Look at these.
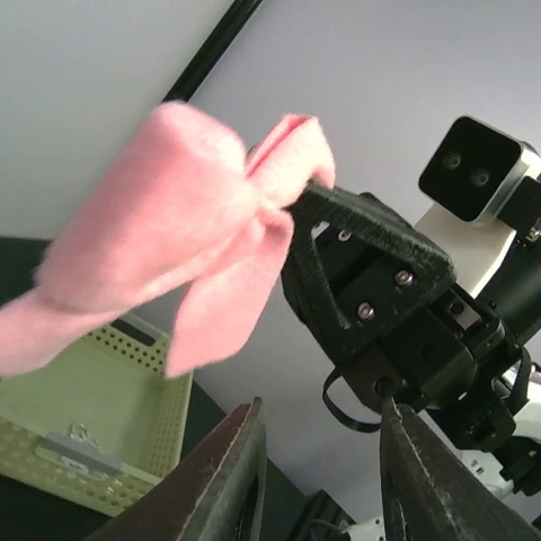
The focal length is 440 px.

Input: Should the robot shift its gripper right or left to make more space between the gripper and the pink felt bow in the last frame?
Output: right
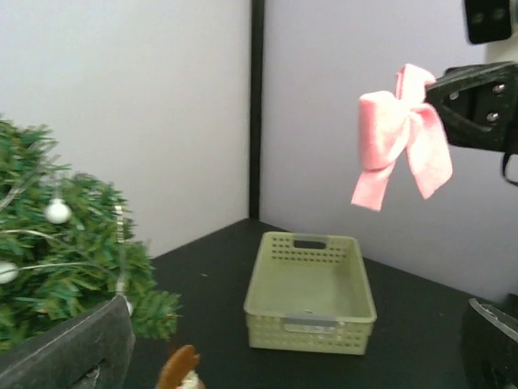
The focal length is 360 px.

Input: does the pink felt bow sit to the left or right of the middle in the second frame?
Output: right
